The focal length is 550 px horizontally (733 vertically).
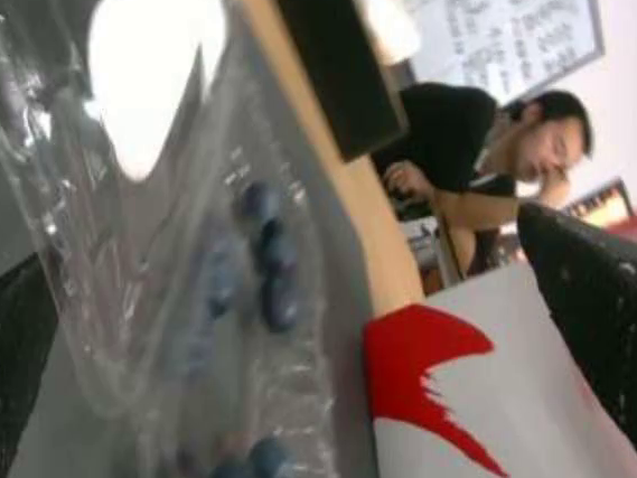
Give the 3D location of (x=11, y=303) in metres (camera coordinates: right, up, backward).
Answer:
(-0.053, -0.009, -0.090)

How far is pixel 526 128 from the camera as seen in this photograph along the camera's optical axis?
180.1 cm

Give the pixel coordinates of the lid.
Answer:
(155, 44)

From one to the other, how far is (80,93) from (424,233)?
168.2 centimetres

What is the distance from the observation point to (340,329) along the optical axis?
432mm

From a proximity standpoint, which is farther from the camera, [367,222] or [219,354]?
[367,222]

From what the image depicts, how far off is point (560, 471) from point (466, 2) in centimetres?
255.5

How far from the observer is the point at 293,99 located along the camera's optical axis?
0.521m

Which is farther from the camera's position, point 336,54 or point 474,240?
point 474,240

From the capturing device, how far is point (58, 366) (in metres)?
0.153

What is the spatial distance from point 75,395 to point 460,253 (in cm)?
171.6

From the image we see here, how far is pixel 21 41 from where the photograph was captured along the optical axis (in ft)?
0.548

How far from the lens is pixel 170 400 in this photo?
0.197 m

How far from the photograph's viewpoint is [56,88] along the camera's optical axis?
17.8 centimetres

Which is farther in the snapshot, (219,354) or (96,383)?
(219,354)

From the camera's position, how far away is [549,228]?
0.116m

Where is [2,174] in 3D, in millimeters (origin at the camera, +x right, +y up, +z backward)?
(-94, 14, -152)

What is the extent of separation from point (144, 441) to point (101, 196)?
6.5cm
